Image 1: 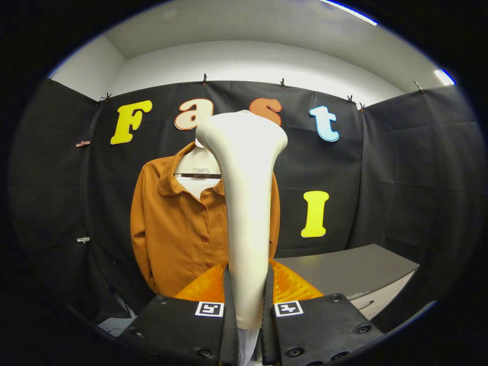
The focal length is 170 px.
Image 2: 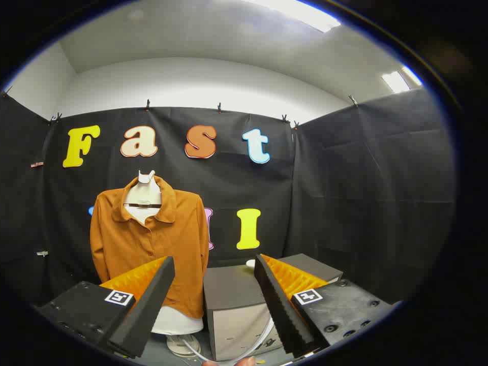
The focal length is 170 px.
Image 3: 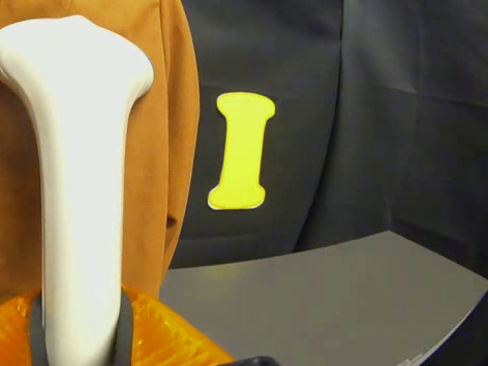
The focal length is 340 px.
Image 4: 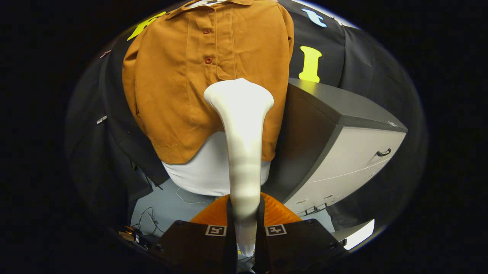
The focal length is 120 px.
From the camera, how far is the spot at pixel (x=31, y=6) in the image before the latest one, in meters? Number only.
0.151
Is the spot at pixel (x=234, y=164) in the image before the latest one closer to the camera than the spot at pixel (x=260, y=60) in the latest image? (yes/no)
no
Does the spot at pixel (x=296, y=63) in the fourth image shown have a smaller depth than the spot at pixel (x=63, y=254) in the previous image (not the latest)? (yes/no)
no
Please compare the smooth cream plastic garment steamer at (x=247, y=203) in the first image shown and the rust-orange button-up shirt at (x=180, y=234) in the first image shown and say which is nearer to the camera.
smooth cream plastic garment steamer
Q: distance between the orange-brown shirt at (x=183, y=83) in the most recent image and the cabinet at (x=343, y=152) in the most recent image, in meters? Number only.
0.317
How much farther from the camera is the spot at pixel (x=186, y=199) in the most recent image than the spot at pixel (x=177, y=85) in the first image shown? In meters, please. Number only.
0.309
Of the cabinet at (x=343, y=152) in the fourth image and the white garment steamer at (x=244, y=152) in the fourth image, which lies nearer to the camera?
white garment steamer
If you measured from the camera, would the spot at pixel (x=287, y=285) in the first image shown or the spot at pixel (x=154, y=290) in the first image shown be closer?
spot at pixel (x=287, y=285) in the first image shown
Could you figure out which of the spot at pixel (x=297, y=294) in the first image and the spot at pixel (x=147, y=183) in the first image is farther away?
spot at pixel (x=147, y=183) in the first image
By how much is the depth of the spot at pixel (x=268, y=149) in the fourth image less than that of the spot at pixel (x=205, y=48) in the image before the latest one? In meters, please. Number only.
0.381
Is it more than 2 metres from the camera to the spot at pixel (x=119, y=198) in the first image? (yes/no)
no
